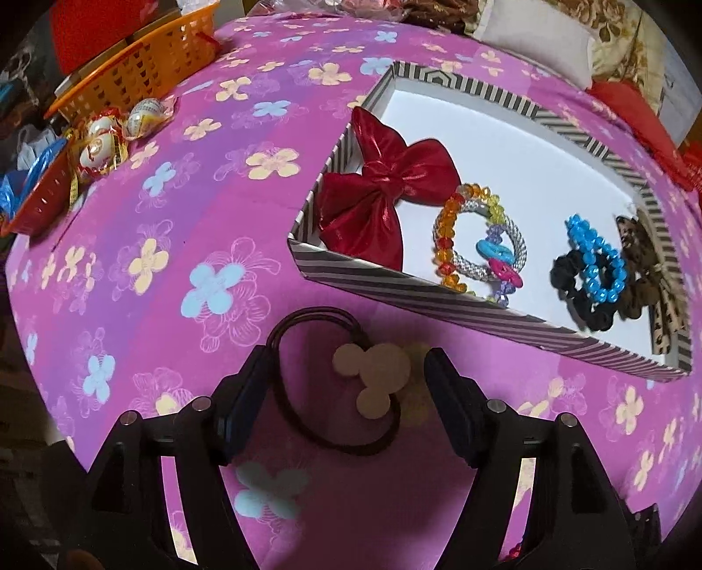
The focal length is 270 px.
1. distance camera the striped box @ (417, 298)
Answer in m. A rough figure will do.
roughly 0.11 metres
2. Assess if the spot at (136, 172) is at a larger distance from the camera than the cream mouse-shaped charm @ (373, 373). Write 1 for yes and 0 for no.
1
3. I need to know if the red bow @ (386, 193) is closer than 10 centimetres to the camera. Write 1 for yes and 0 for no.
0
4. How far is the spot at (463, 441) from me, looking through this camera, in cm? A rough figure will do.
roughly 7 centimetres
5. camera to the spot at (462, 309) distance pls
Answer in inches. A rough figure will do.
roughly 4 inches
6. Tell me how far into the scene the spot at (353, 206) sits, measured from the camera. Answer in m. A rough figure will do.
roughly 0.13 metres
